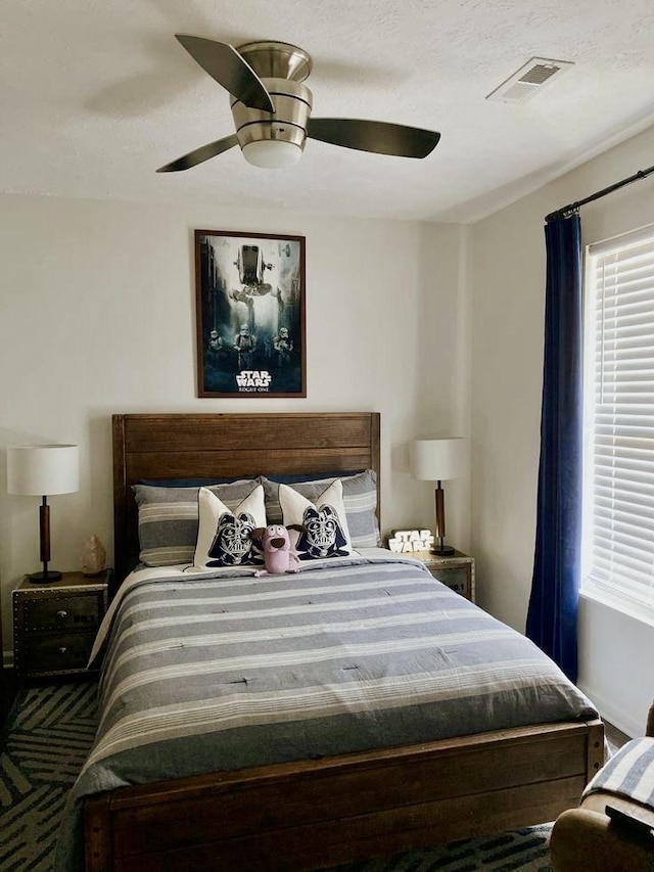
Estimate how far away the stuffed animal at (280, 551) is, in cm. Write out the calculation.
Edge pixels: (251, 531), (302, 531)
True size ≈ 24.8 cm
Size in the image = 302 - 251 = 51 px
Focal length ≈ 650 px
Distance = focal length × true size / size in the image = 650 × 24.8 / 51 = 316.1 cm
